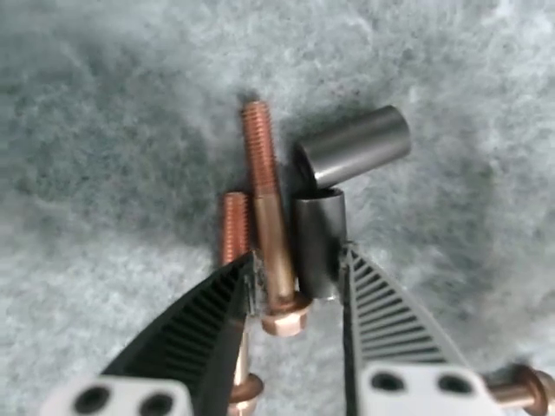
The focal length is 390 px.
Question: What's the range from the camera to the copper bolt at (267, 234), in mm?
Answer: 124 millimetres

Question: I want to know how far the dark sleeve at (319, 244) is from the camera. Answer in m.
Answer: 0.121 metres

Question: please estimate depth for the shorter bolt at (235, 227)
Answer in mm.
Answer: 125 millimetres

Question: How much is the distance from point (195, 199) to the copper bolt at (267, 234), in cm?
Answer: 2.6 centimetres

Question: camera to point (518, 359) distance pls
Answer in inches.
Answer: 6.4 inches

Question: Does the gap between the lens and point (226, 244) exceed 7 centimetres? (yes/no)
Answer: yes

